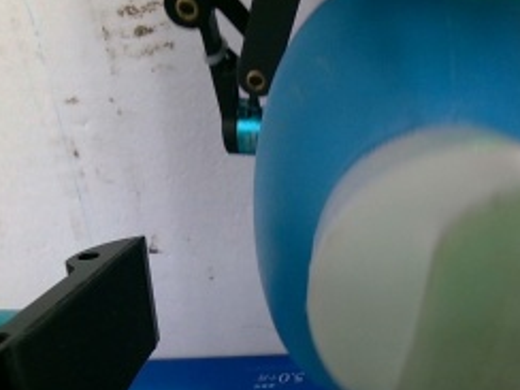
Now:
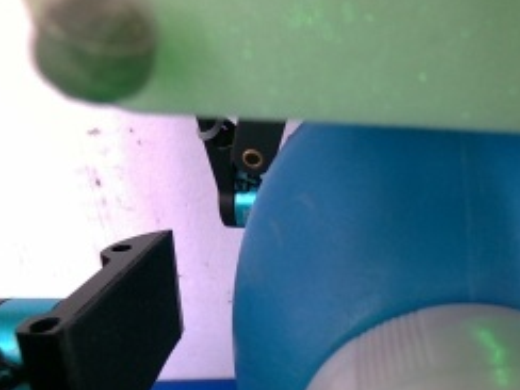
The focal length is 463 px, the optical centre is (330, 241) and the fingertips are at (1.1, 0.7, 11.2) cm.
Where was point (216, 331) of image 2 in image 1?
[198, 309]
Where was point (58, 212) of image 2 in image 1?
[33, 184]
